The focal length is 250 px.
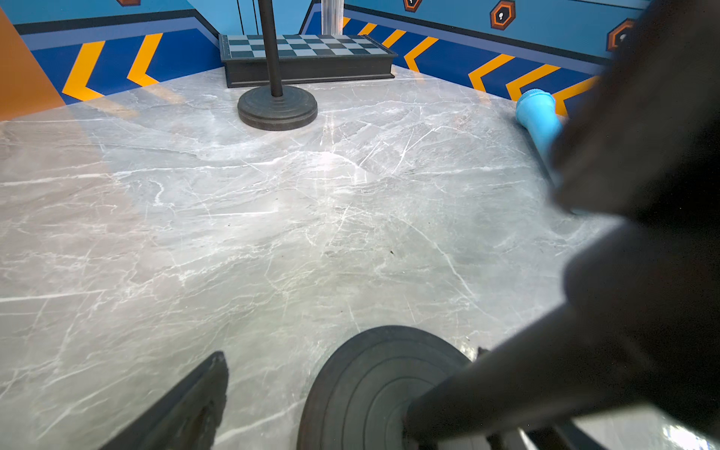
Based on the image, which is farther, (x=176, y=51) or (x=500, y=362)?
(x=176, y=51)

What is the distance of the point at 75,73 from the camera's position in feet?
1.189

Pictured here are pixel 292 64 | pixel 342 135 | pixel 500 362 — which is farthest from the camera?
pixel 292 64

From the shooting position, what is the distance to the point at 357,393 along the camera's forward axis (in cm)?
12.9

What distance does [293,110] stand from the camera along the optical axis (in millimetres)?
341

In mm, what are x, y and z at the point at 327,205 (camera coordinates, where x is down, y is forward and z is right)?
(-14, 250, -24)

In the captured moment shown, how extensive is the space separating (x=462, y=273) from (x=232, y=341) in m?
0.177

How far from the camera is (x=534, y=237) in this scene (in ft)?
0.797

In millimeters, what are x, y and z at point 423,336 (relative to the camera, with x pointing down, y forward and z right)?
(67, 154, 44)

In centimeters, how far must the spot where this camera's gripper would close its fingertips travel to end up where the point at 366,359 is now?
5.1

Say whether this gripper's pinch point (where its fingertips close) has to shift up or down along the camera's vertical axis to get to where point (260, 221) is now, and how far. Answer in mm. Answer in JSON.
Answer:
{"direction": "up", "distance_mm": 50}

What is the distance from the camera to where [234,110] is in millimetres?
367

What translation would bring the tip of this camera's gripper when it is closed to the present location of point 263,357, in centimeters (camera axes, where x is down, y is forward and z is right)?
(2.8, 6.0, -5.5)

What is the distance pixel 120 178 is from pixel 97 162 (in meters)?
0.042

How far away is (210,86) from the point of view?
420mm

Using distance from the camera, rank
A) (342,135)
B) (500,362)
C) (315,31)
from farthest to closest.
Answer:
(315,31) > (342,135) > (500,362)

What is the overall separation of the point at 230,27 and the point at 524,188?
23.45 inches

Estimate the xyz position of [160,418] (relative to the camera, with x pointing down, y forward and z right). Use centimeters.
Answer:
(4.6, 6.2, -4.7)

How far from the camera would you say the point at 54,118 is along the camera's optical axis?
317mm

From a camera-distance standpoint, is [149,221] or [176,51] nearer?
[149,221]

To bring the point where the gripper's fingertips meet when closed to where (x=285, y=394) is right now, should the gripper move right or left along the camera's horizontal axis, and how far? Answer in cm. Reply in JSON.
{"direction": "left", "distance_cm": 3.8}

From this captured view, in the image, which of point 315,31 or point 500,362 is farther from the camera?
point 315,31

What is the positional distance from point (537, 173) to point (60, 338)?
0.460m

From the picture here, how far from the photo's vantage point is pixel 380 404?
4.93 inches

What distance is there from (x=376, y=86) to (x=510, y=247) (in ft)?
1.229

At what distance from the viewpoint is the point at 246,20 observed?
0.528m

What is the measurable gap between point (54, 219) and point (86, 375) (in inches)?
5.84
